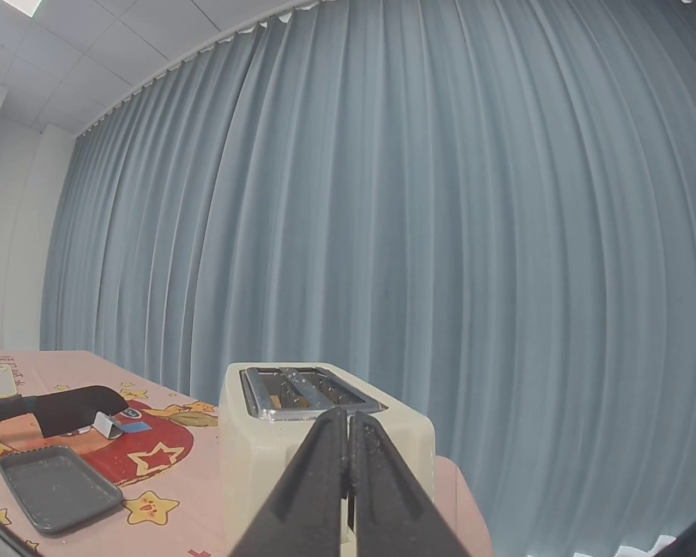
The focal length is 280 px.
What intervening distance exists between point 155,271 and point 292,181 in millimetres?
974

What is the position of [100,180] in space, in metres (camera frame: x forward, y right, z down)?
(1.964, -2.240, -0.860)

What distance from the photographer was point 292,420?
158 millimetres

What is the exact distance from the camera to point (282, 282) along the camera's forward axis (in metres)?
1.094

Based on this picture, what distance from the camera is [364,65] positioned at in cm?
116.6

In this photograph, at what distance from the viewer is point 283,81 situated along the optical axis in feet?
4.285

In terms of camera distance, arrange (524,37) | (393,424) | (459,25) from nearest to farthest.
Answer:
(393,424) < (524,37) < (459,25)

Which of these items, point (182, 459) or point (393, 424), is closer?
point (393, 424)

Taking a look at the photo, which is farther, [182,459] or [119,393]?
[119,393]

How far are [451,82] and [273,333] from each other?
124.8 centimetres

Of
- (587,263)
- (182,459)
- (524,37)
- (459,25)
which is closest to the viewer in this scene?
(182,459)

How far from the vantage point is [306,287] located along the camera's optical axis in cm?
107.2

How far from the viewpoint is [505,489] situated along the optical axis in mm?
743

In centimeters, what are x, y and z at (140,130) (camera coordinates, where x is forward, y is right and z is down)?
(180.1, -168.3, -117.8)

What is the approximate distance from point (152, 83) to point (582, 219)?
126.52 inches

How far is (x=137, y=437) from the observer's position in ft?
1.131

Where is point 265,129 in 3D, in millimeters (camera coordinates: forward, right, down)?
(1252, -404, -728)

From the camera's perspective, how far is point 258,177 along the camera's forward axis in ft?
4.026

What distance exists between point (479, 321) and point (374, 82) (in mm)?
1096

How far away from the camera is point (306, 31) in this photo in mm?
1320

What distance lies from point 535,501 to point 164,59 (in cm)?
354.7

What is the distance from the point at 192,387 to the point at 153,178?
1302 mm

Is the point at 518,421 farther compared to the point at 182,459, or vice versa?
the point at 518,421
